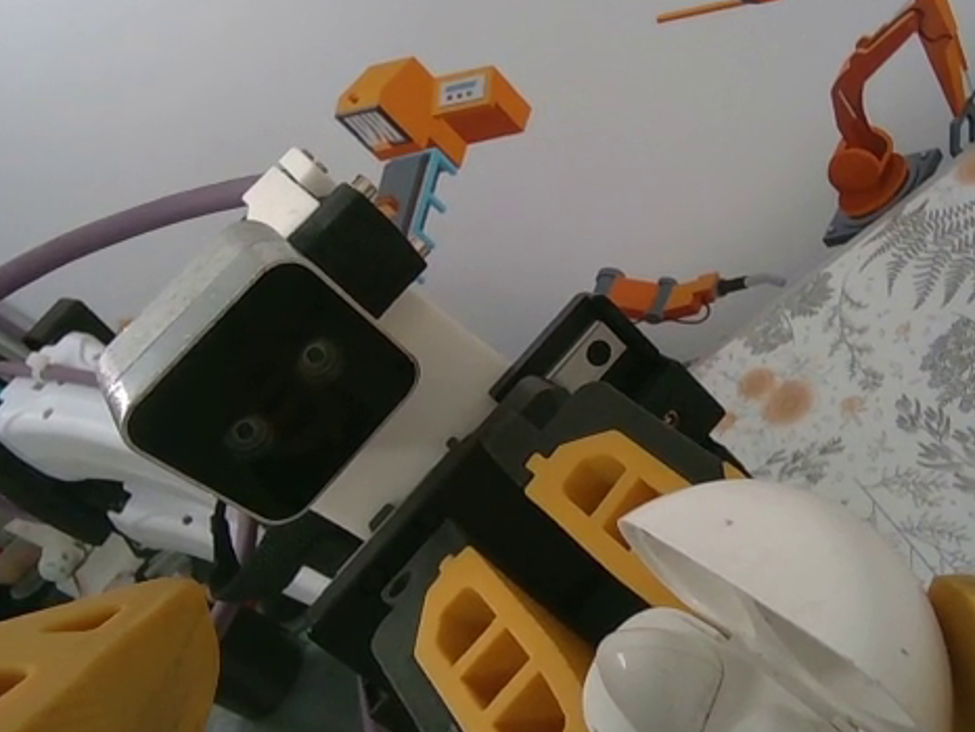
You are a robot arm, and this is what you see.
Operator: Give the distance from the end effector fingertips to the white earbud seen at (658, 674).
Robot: 1.3 cm
